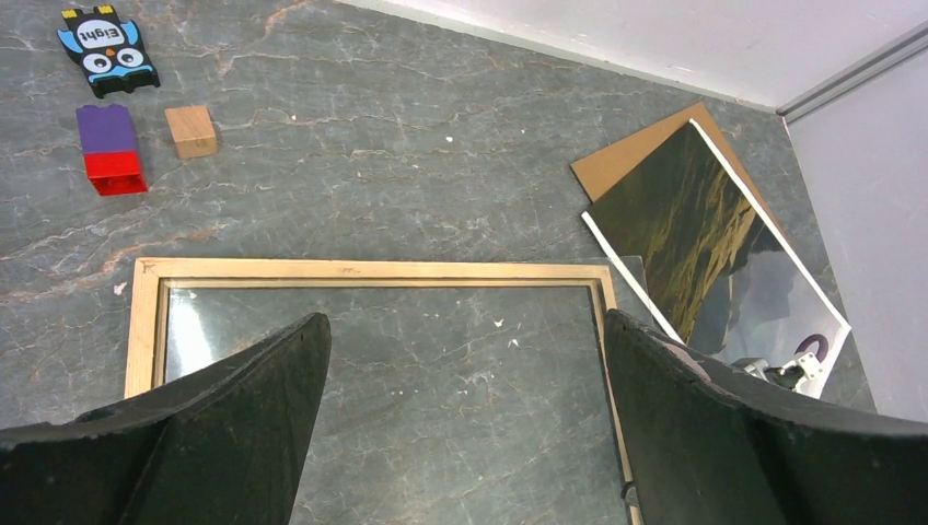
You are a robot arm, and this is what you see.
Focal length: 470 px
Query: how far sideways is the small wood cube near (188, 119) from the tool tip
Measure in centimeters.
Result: 22 centimeters to the left
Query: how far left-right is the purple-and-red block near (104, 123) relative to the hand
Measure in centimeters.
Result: 27 centimeters to the left
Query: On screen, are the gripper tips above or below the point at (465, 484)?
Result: above
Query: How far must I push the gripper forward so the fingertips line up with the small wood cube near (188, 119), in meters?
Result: 0.25 meters
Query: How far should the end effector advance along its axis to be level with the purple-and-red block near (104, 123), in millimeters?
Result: 222 millimeters
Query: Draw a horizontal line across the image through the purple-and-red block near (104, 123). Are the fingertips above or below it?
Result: below
